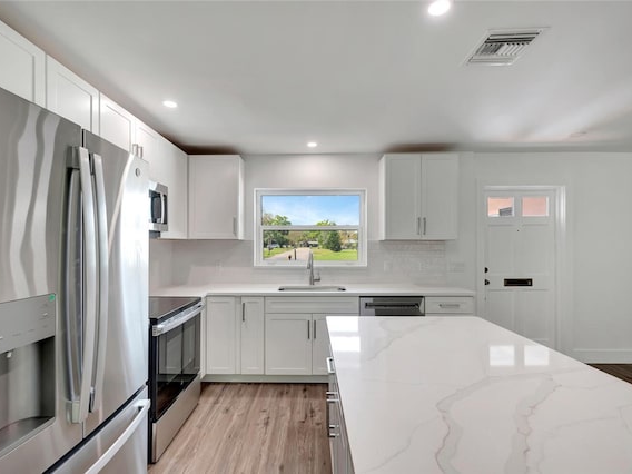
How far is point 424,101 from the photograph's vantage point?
2451 mm

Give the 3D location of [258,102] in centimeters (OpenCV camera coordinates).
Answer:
(-43, -100, 241)

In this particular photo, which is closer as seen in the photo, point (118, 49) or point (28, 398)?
point (28, 398)

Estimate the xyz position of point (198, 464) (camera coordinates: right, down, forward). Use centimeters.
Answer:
(-74, 143, 202)

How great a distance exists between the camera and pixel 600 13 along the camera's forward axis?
1.54 m

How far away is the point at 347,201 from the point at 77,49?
2843mm

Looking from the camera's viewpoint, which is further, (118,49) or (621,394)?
(118,49)

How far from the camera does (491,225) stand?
12.8 feet

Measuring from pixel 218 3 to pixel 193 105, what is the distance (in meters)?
1.14

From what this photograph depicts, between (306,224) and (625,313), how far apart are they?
12.5 ft

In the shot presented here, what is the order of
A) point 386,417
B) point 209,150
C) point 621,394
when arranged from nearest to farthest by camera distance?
point 386,417 < point 621,394 < point 209,150

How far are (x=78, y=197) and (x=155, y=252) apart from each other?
240 cm

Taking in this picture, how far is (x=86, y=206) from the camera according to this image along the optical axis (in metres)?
1.09

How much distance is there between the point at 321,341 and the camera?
320cm

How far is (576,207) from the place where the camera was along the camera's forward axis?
389 centimetres

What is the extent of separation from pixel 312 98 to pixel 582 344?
4.11 m

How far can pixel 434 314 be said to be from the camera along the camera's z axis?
3235 mm

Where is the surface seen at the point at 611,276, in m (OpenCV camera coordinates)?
(3.40, 0.46, 3.91)

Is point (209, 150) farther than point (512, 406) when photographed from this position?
Yes

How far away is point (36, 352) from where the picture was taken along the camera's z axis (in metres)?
0.98

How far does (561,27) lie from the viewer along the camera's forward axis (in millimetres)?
1616

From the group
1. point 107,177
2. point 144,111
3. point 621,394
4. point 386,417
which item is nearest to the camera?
point 386,417

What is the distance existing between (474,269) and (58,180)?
3.92 m
